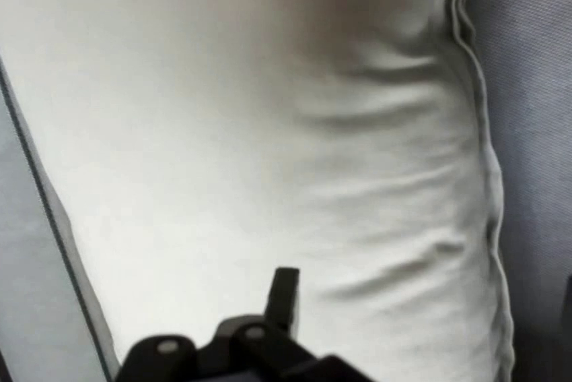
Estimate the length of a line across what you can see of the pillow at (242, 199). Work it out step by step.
Real size ≈ 22.4 cm
Edge pixels: (60, 199), (501, 199)
Size in the image = 501 - 60 = 441 px
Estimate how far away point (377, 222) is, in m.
0.196
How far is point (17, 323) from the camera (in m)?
0.496
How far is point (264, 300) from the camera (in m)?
0.216
